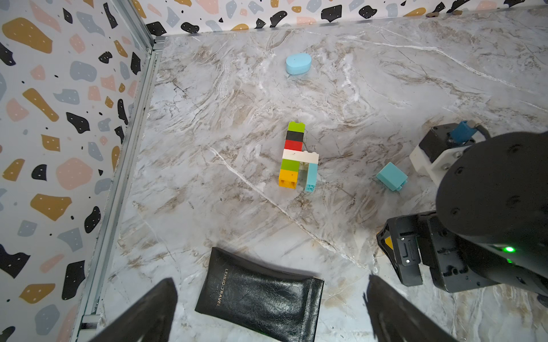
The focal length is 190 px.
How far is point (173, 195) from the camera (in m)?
0.363
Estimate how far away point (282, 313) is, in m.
0.275
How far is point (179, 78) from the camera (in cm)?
46.9
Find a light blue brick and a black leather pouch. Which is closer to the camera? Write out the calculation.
Light blue brick: at (391, 175), depth ≈ 34.3 cm
Black leather pouch: at (267, 299), depth ≈ 27.9 cm
Compare the depths: 27.9 < 34.3
Closer: black leather pouch
